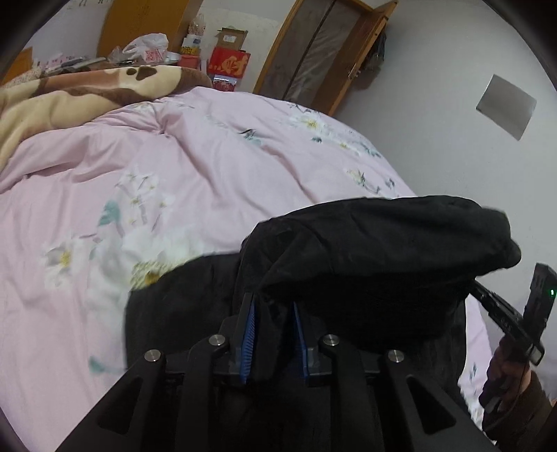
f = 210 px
The estimated distance from the pink flowered quilt at (x=146, y=181) to the surface at (x=249, y=114) is 46.6 cm.
The straight-line distance between the surface at (x=373, y=184) and the surface at (x=273, y=154) is 30.1 cm.
The actual distance between the surface at (x=177, y=171) and the surface at (x=433, y=151) is close to 153.4 cm.
Depth comparison of the surface at (x=273, y=154) and the pink flowered quilt at (x=146, y=181): the farther is the surface at (x=273, y=154).
Comparing how far the surface at (x=249, y=114) and the surface at (x=232, y=237) are from the camera, the farther is the surface at (x=249, y=114).
Checking the surface at (x=433, y=151) against the surface at (x=373, y=184), the farther from the camera turns out to be the surface at (x=433, y=151).
Between the surface at (x=409, y=145) and the surface at (x=232, y=237), the distance is 162.0 cm.
Seen from the camera, the surface at (x=409, y=145) lies at a depth of 126.6 cm.
